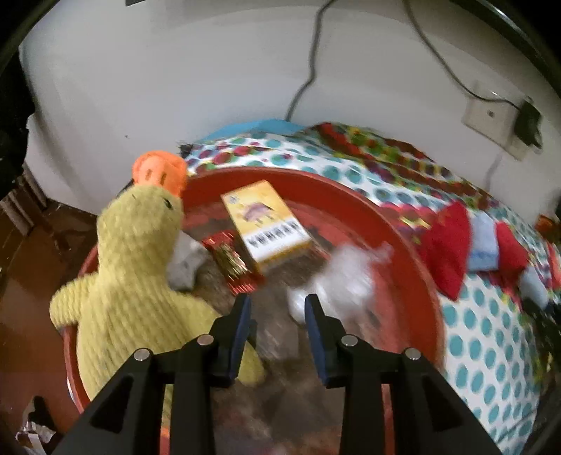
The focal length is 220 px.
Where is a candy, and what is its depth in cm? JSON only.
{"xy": [231, 261], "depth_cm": 17.7}
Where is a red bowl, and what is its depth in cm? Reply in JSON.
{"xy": [414, 280], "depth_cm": 15.4}
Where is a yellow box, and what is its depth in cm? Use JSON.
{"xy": [267, 224], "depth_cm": 18.5}
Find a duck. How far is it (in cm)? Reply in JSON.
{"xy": [130, 266], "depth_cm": 10.6}
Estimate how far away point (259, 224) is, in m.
0.185
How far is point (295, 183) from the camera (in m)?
0.222
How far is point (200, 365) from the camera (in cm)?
6.1
